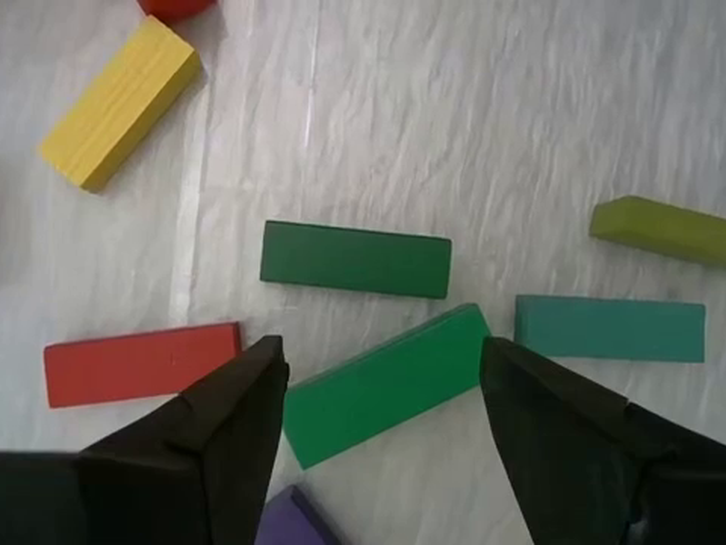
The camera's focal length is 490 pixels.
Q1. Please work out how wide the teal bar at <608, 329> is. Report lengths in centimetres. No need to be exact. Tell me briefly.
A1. It's about 2 cm across.

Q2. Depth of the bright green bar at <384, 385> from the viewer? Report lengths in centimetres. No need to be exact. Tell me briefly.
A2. Around 19 cm.

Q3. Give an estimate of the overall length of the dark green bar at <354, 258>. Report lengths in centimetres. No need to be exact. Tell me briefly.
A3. Roughly 7 cm at its longest.

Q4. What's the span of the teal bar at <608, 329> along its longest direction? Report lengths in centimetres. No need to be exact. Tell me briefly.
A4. 7 cm end to end.

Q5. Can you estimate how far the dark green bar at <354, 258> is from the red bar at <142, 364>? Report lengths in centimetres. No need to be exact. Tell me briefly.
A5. approx 9 cm

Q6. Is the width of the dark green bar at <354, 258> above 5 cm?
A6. no

